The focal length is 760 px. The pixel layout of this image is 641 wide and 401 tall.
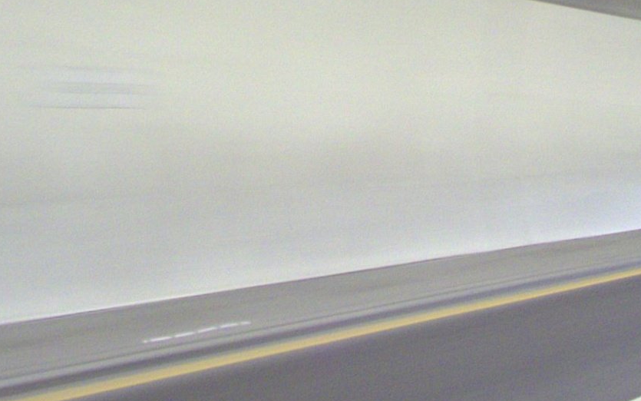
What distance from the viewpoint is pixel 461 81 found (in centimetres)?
882

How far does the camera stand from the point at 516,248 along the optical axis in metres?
9.00

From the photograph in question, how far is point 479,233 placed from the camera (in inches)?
349

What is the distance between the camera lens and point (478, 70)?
29.3 feet

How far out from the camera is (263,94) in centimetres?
722

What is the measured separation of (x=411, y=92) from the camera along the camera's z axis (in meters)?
8.34

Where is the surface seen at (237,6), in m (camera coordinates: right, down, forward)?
(-0.76, -1.70, 6.86)

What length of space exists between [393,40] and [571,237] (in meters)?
3.74

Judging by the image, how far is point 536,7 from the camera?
9194 millimetres

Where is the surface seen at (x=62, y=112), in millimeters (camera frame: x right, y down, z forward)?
(-2039, -681, 6131)

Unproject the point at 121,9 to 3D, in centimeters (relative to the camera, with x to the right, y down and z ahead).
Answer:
(-163, -151, 625)

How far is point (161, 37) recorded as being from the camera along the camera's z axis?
6500 mm

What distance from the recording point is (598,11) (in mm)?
9956

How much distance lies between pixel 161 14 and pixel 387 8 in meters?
2.50
